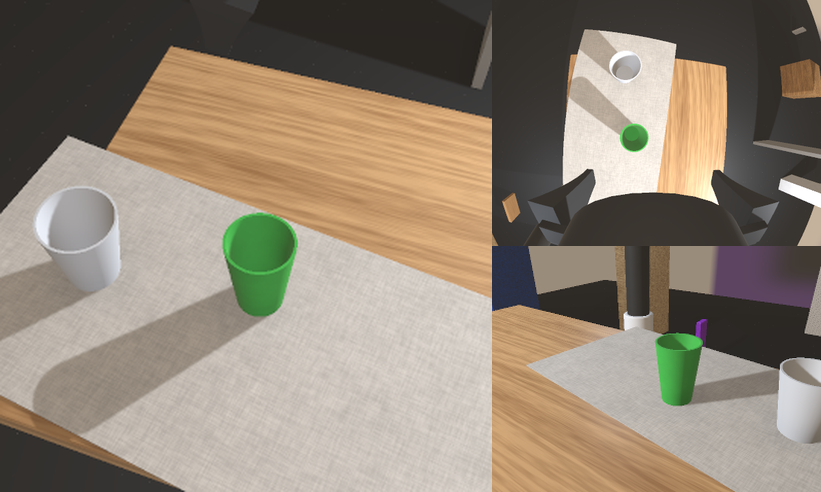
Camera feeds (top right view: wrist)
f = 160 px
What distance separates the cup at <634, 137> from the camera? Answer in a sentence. The cup at <634, 137> lies at roughly 51.7cm from the camera.
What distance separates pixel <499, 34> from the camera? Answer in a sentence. Pixel <499, 34> lies at roughly 103.9cm from the camera.
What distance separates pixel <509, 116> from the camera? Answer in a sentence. Pixel <509, 116> lies at roughly 115.1cm from the camera.
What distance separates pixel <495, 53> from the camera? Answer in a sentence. Pixel <495, 53> lies at roughly 104.9cm from the camera.
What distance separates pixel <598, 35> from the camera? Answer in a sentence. Pixel <598, 35> lies at roughly 47.9cm from the camera.
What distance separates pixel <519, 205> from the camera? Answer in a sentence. Pixel <519, 205> lies at roughly 118.3cm from the camera.
